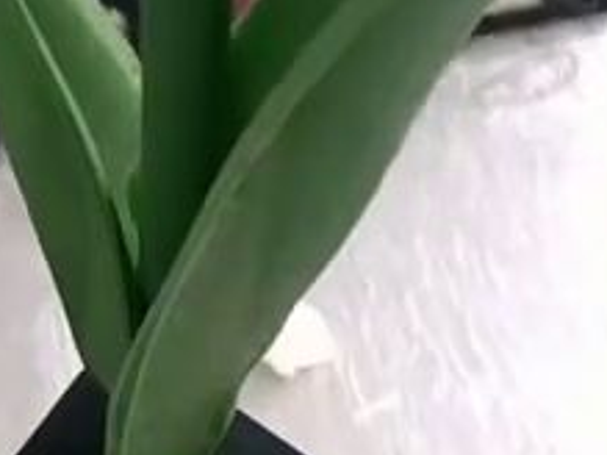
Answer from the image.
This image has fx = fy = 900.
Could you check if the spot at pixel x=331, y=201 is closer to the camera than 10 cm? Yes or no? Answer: Yes
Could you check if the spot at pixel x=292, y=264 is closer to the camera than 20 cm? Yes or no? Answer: Yes
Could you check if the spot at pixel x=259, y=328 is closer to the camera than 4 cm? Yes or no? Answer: No
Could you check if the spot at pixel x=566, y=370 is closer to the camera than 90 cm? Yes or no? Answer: Yes
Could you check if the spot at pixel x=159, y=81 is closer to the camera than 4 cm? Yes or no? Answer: No
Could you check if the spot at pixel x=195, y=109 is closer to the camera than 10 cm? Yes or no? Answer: Yes
